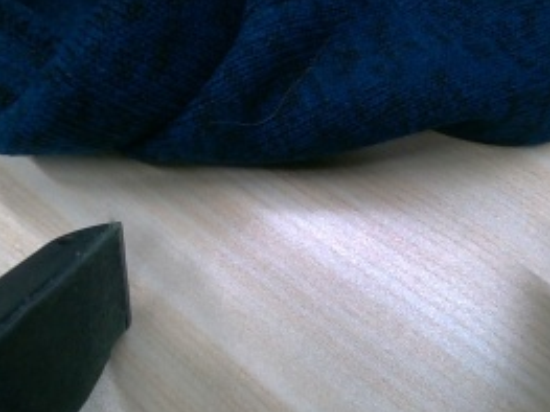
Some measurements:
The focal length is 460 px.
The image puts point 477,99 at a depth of 9.9 cm.
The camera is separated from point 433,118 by 10.0 cm.
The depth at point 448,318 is 9.8 cm.
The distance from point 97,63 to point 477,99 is 8.2 cm.
